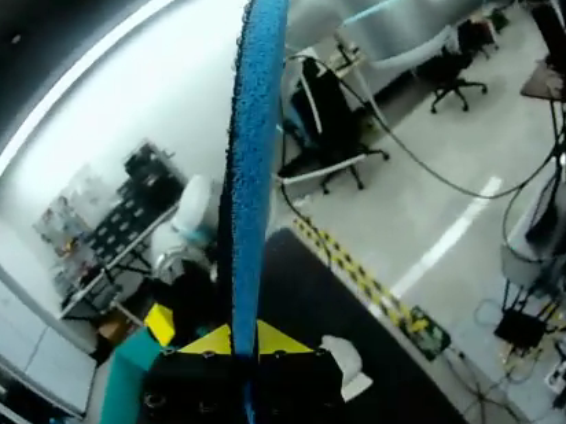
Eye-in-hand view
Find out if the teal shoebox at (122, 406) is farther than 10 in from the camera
yes
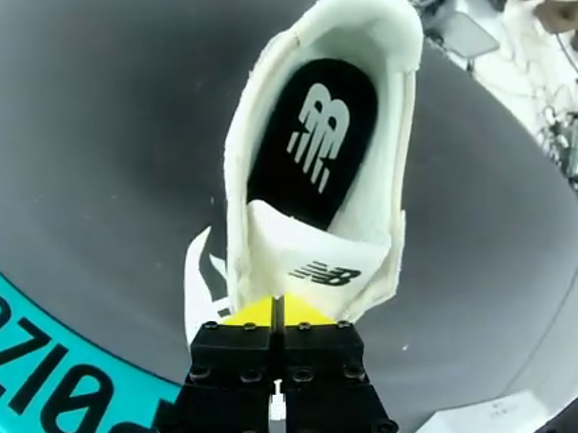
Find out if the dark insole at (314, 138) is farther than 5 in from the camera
yes
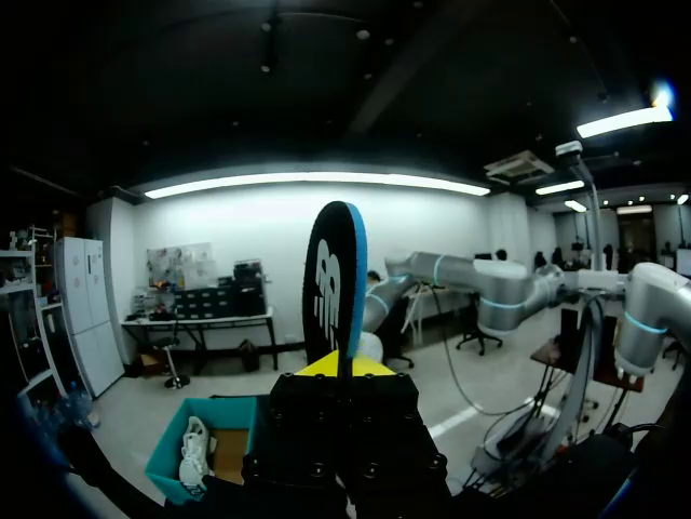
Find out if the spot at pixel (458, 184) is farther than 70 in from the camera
yes
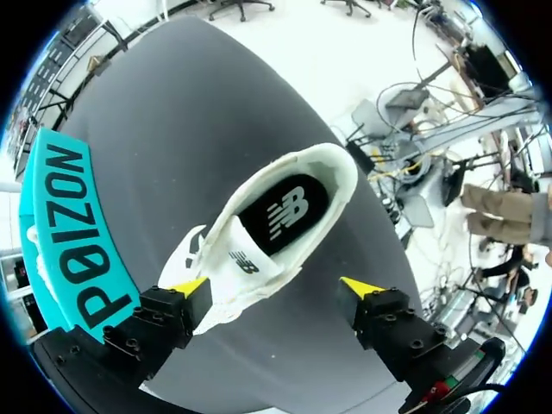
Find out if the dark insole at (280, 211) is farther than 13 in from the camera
no
